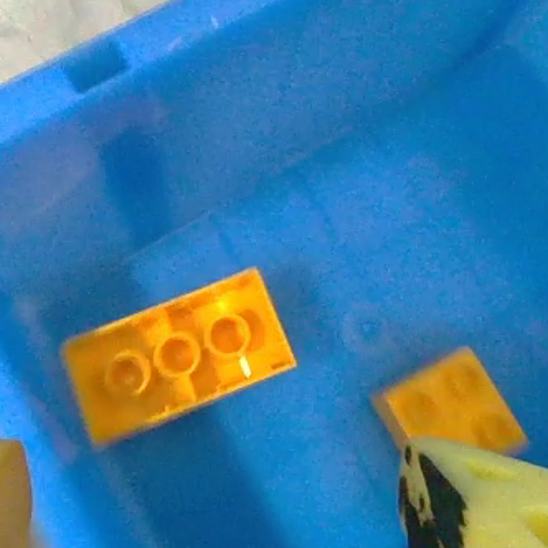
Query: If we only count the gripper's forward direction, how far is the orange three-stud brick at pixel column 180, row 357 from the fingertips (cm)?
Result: 9.0cm
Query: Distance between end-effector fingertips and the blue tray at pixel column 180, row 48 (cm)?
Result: 7.9cm
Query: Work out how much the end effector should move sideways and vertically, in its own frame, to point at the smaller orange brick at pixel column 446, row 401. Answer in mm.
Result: right: 71mm, then down: 60mm
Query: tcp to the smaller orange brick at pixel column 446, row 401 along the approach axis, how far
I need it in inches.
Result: 3.3in
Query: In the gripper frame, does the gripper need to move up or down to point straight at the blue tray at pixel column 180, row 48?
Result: up
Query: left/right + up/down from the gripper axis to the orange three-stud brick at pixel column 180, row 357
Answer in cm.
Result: left: 0.9cm, then down: 4.8cm
